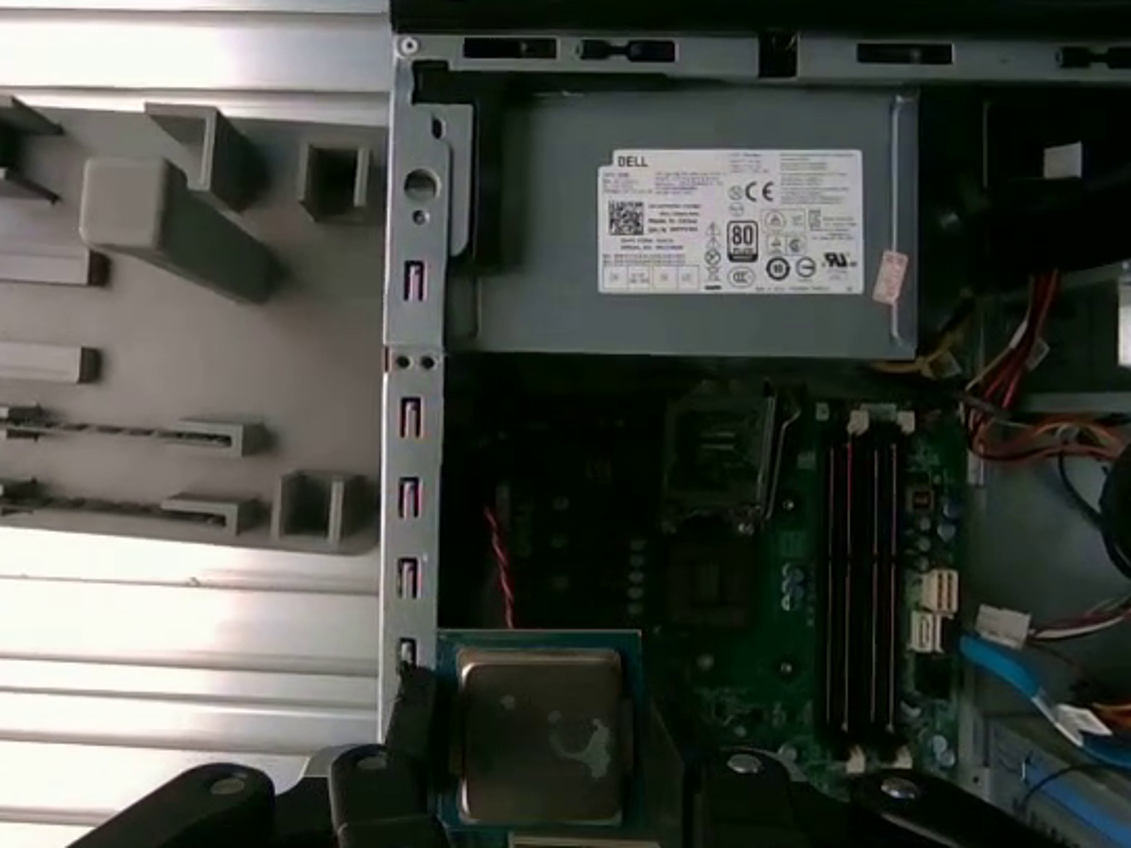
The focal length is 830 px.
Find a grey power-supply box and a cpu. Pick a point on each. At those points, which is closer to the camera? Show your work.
Grey power-supply box: pixel (688, 221), depth ≈ 24.2 cm
Cpu: pixel (538, 734), depth ≈ 14.9 cm
Comparison: 14.9 < 24.2
Closer: cpu
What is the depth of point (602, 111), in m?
0.243
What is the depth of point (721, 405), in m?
0.358
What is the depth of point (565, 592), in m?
0.377
